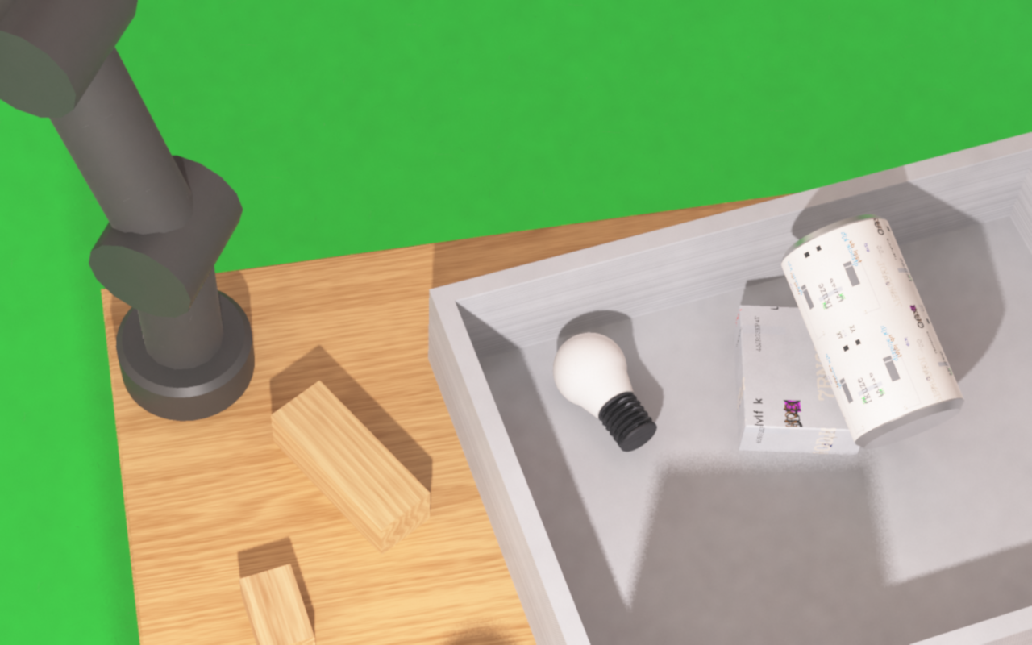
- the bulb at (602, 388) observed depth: 1.19 meters
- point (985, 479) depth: 1.21 meters
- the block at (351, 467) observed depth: 1.17 meters
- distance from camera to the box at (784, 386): 1.21 meters
